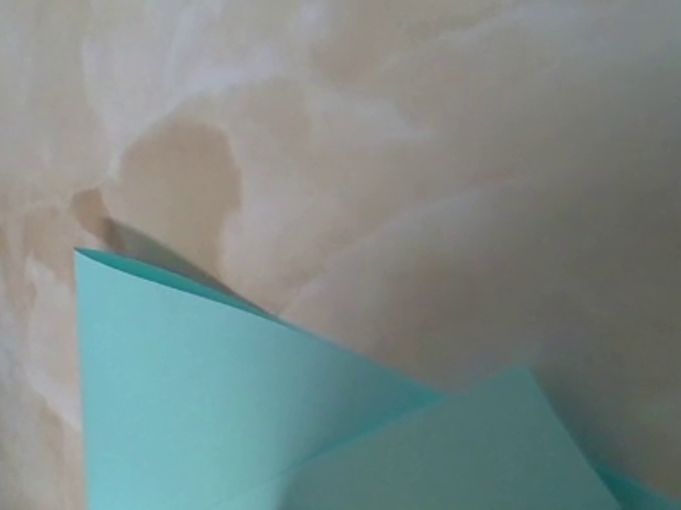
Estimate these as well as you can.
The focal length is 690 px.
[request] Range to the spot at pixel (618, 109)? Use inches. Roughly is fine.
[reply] 2 in
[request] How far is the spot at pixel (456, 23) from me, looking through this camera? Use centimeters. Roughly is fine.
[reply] 7 cm
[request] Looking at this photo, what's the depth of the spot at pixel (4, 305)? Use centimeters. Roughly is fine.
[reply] 13 cm
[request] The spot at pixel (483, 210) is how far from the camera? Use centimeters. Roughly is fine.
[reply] 7 cm
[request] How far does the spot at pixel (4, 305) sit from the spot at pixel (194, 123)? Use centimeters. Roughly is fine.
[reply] 7 cm
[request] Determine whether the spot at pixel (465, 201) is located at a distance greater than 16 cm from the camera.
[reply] No
